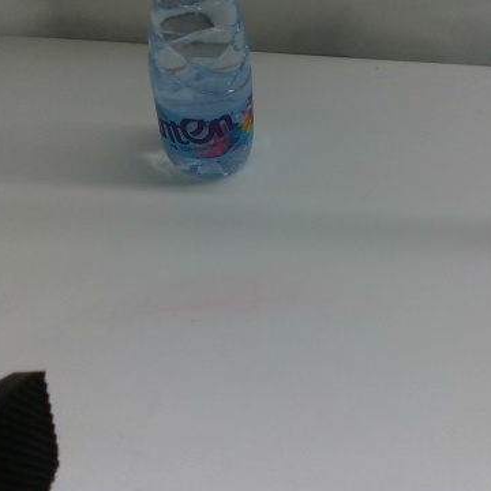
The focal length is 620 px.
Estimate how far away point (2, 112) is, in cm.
48.6
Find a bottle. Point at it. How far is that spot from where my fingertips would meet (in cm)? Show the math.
Where the fingertips would meet: at (318, 415), depth ≈ 11.9 cm
Bottle: at (199, 49), depth ≈ 36.9 cm
Ahead = object depth - fingertip depth = 36.9 - 11.9 = 25.0 cm
Right of the fingertips ≈ -5.5 cm
Down from the fingertips ≈ -15.1 cm
Straight-line distance = √(ahead² + right² + down²) = √(25.0² + (-5.5)² + (-15.1)²) = 29.7 cm
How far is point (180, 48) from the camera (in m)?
0.37
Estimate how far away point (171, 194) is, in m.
0.43
